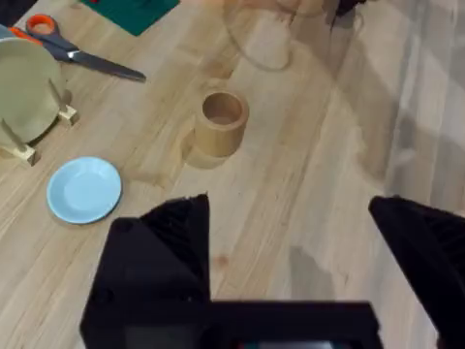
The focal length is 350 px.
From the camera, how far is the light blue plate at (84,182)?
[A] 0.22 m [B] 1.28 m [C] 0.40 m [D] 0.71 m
[C]
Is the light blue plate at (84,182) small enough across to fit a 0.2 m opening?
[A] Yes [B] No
[A]
